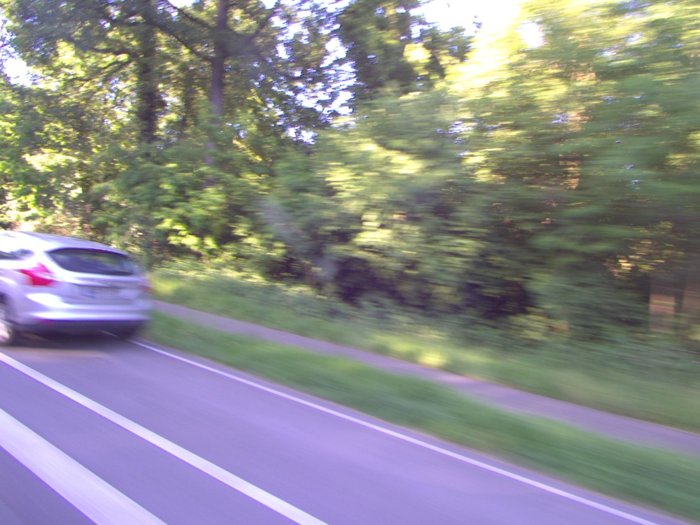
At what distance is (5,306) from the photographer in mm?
5719

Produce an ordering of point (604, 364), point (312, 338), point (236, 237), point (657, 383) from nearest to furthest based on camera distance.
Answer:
1. point (657, 383)
2. point (604, 364)
3. point (312, 338)
4. point (236, 237)

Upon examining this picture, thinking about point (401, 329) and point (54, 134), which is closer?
point (401, 329)

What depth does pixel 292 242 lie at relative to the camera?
12863 mm

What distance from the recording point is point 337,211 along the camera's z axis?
38.0ft

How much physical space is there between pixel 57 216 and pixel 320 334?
18.8 meters

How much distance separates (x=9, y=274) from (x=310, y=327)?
614 centimetres

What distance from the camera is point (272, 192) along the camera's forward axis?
15.8 metres

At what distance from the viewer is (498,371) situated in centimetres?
815

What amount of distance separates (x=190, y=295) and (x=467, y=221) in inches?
346

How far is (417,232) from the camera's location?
999 cm

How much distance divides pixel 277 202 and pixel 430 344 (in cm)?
675

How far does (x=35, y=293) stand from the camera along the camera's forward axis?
558 cm

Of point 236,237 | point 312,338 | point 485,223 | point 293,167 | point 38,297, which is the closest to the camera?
point 38,297

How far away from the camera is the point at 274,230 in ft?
41.5

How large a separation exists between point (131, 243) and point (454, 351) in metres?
18.4

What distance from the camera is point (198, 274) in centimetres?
1556

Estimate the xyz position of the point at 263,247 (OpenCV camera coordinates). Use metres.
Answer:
(-2.83, -0.47, 14.37)

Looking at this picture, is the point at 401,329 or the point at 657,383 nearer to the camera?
the point at 657,383

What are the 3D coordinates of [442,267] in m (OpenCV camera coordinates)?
(2.21, 0.12, 10.22)

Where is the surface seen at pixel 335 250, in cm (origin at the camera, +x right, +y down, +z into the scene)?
(-36, -31, 1150)

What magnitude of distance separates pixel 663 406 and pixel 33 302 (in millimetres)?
9071

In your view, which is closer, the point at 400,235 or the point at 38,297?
the point at 38,297
